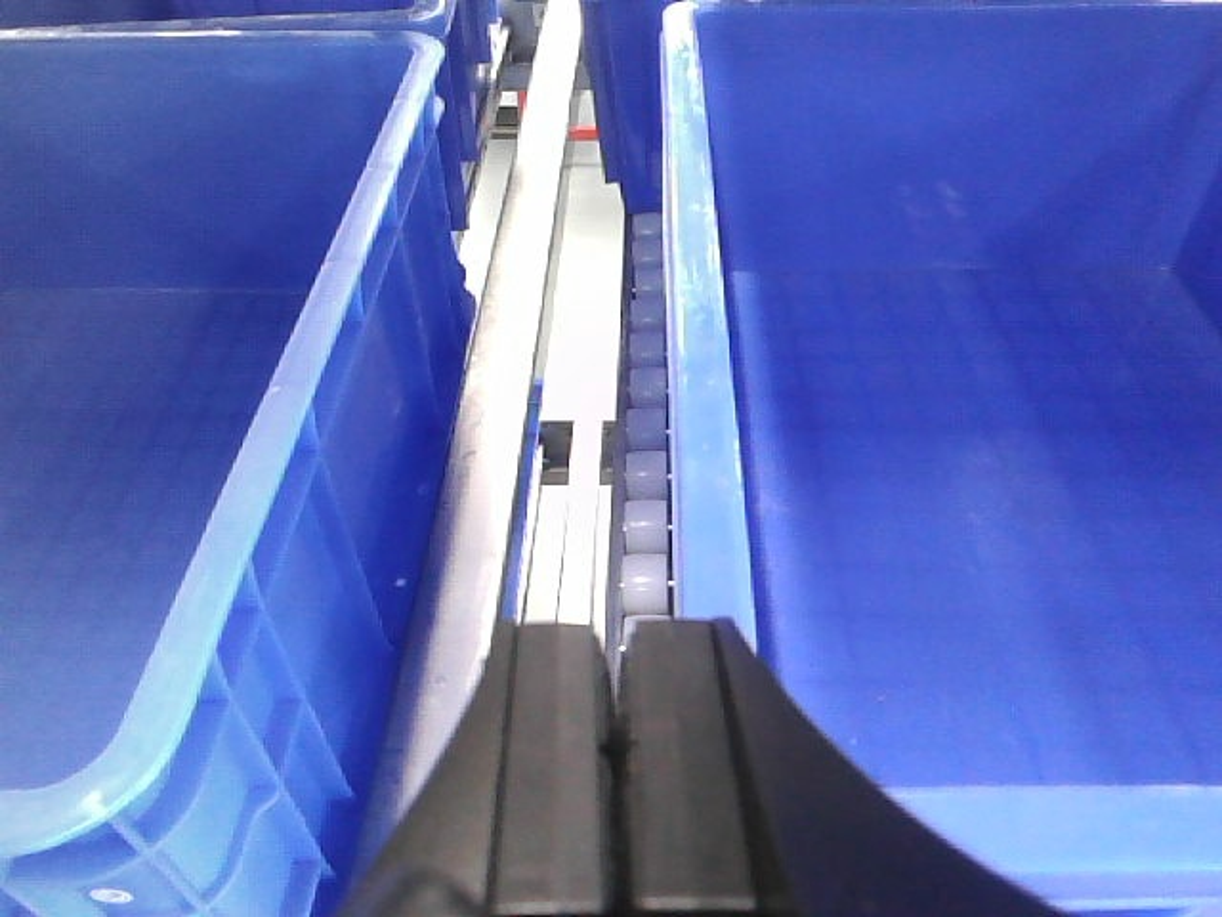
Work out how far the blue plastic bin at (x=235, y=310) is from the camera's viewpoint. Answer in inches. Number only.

23.0

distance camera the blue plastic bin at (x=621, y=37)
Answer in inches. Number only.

23.7

